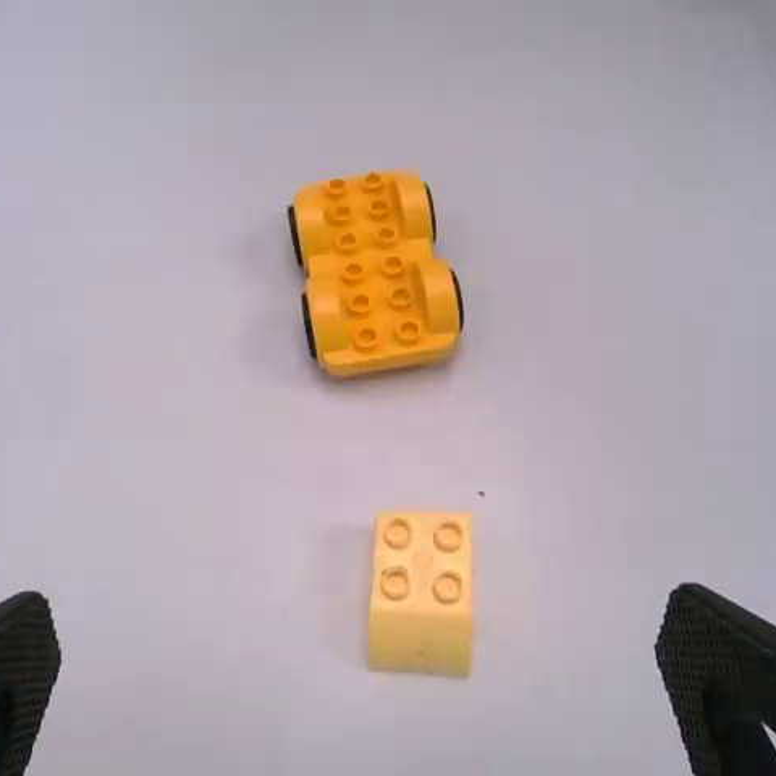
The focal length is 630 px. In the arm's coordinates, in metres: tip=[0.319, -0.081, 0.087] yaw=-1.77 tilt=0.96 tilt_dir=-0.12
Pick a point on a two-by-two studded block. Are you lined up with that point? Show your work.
Two-by-two studded block: pixel (421, 621)
Where the gripper would land if lowered vertically: (408, 685)
Gap right in the image: about 0.006 m
Gap up in the image: about 0.016 m
Image right, in the arm's axes = (cos(yaw), sin(yaw)) = (cos(-1.77), sin(-1.77)) = (-0.198, -0.980)
Image up, in the arm's axes = (-sin(yaw), cos(yaw)) = (0.980, -0.198)
Move = gap right * image right + gap up * image up = 0.006 * (-0.198, -0.980) + 0.016 * (0.980, -0.198) = (0.014, -0.009) m
New position = tip + move = (0.319, -0.081) + (0.014, -0.009) = (0.333, -0.090) m
Length of the move = sqrt(0.014^2 + (-0.009)^2) = 0.017 m
Lined up (within 0.02 m)? 0.017 < 0.02, so yes
